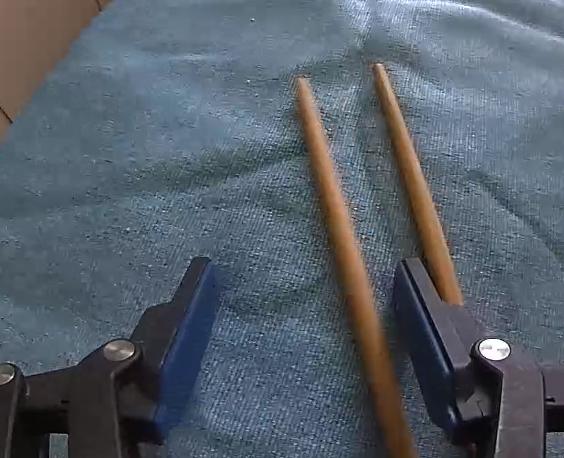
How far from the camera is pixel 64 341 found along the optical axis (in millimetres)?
122

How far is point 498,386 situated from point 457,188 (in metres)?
0.085

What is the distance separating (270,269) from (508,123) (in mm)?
110

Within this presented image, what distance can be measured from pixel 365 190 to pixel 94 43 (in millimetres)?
147

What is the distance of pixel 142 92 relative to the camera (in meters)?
0.162

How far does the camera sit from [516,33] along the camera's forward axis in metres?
0.170

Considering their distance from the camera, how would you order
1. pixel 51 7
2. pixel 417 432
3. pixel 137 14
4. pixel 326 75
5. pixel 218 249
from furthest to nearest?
pixel 51 7, pixel 137 14, pixel 326 75, pixel 218 249, pixel 417 432

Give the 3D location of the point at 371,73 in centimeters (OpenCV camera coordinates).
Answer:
(3.7, -6.3, 16.1)

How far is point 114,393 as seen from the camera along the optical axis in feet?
0.228

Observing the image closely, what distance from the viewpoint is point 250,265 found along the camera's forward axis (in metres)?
0.132

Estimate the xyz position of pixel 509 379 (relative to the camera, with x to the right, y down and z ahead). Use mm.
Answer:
(41, 30, 67)

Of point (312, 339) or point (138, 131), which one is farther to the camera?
point (138, 131)

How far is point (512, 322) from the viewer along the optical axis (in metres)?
0.118

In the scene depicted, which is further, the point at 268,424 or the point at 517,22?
the point at 517,22

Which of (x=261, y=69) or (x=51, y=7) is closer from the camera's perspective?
(x=261, y=69)

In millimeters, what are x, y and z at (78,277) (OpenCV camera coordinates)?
(-69, 18, 131)

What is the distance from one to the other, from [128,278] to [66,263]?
0.082 ft

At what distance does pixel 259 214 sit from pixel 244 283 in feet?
0.080

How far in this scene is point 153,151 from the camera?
0.491ft

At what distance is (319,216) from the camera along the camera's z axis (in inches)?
5.42

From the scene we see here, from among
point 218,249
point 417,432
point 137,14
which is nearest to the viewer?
point 417,432

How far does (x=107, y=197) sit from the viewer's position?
143mm

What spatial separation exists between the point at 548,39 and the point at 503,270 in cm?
13.4
